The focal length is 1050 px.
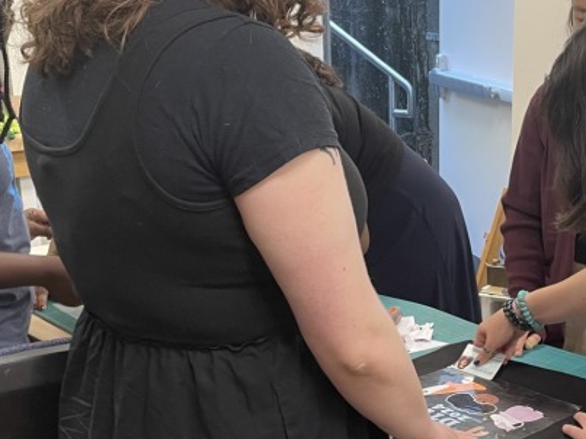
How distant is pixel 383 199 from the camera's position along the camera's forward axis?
69.9 inches

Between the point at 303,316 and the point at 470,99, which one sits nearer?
the point at 303,316

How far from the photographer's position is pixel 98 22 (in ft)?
3.50

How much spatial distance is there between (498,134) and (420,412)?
8.87ft

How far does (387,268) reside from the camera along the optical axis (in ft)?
6.31

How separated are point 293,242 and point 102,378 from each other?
31 centimetres

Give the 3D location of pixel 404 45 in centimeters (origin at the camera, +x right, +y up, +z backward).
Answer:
(43, 67, -405)

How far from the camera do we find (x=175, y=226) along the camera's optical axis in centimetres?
103

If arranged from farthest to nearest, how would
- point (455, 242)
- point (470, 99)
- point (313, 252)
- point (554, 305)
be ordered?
1. point (470, 99)
2. point (455, 242)
3. point (554, 305)
4. point (313, 252)

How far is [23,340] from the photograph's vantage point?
2.00 m

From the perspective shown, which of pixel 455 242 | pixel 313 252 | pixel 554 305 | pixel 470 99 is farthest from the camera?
pixel 470 99

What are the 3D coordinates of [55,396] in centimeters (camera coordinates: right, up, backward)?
(-28, -21, -129)

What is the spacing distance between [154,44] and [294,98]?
145 mm

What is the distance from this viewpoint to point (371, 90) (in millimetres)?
4186

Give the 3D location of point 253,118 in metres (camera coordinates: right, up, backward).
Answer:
(-0.03, 0.09, -0.99)

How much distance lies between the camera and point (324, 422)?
1.10 m

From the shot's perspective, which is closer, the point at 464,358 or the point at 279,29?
the point at 279,29

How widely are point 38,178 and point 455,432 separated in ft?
1.99

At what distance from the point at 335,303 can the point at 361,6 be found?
10.6 feet

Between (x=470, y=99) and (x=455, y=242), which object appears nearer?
(x=455, y=242)

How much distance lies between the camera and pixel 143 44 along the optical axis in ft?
3.41

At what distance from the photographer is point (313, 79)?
1038 millimetres

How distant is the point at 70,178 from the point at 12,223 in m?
0.89
